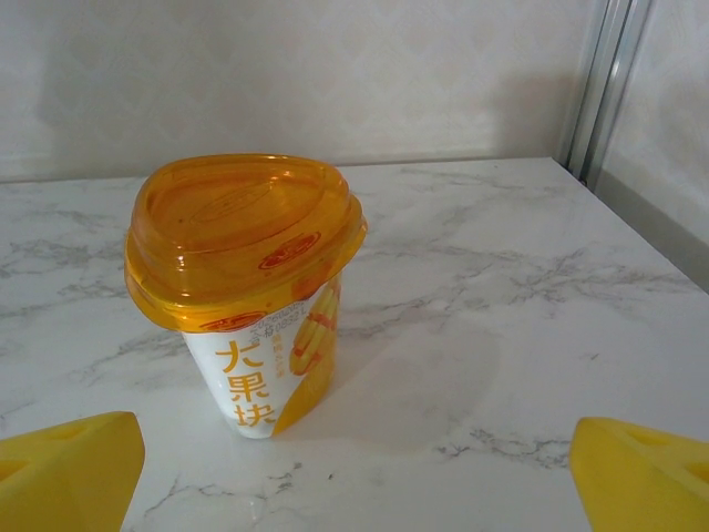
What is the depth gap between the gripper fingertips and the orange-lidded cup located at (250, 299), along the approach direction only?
5.4 cm along the approach axis.
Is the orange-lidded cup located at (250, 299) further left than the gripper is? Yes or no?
Yes.
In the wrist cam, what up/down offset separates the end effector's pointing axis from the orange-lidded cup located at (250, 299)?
Just 0.4 cm up.
